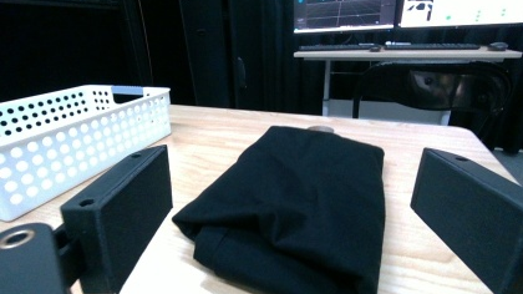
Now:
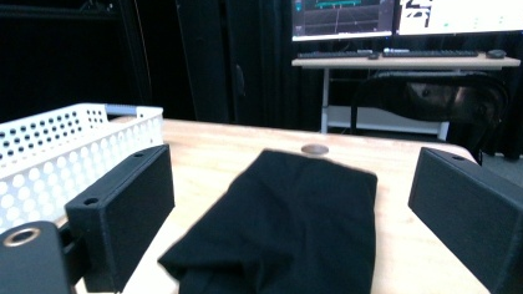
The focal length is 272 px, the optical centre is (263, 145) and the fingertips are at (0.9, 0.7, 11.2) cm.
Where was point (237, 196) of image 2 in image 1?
[247, 163]
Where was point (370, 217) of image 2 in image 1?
[379, 183]
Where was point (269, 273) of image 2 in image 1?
[283, 228]
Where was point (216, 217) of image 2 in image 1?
[228, 181]
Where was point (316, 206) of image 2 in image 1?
[326, 174]
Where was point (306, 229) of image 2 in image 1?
[318, 193]
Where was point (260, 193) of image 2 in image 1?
[270, 162]
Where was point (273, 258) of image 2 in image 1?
[287, 214]
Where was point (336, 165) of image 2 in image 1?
[344, 139]
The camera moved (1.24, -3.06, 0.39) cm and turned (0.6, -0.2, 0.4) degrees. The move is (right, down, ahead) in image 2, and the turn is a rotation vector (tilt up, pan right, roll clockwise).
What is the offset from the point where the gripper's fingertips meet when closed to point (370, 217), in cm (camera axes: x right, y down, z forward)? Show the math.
In image 1: (379, 183)
Lens distortion: small
Corrected for the turn = (379, 183) rotated by (-0.6, 0.2, -0.4) degrees = (381, 185)
Disparity in y = 185 − 217 = -32 px
Pixels from centre = 185 − 145 = 40 px
Depth = (focal length × move down − pixels from centre × move ahead) / disparity = (272 × (-3.06) − 40 × 0.39) / (-32) = (-832.32 − 15.6) / (-32) = -847.92 / (-32) = 26.5 cm
Right of the camera = (x − centre x) × depth / focal length = (370 − 263) × 26.5 / 272 = 10.4 cm
Down from the camera = (y − centre y) × depth / focal length = (217 − 145) × 26.5 / 272 = 7.0 cm
Offset = (right, down, depth) − fingertips = (10.4, 7.0, 26.5) − (0.9, 0.7, 11.2) = (9.5, 6.3, 15.3) cm
Is that point where the fingertips would close? no
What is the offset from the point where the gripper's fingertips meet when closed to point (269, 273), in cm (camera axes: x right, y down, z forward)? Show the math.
In image 1: (283, 228)
Lens distortion: small
Corrected for the turn = (283, 228) rotated by (-0.6, 0.2, -0.4) degrees = (285, 231)
Disparity in y = 231 − 273 = -42 px
Pixels from centre = 231 − 145 = 86 px
Depth = (focal length × move down − pixels from centre × move ahead) / disparity = (272 × (-3.06) − 86 × 0.39) / (-42) = (-832.32 − 33.54) / (-42) = -865.86 / (-42) = 20.6 cm
Right of the camera = (x − centre x) × depth / focal length = (269 − 263) × 20.6 / 272 = 0.5 cm
Down from the camera = (y − centre y) × depth / focal length = (273 − 145) × 20.6 / 272 = 9.7 cm
Offset = (right, down, depth) − fingertips = (0.5, 9.7, 20.6) − (0.9, 0.7, 11.2) = (-0.4, 9.0, 9.4) cm
Is that point where the fingertips would close? no
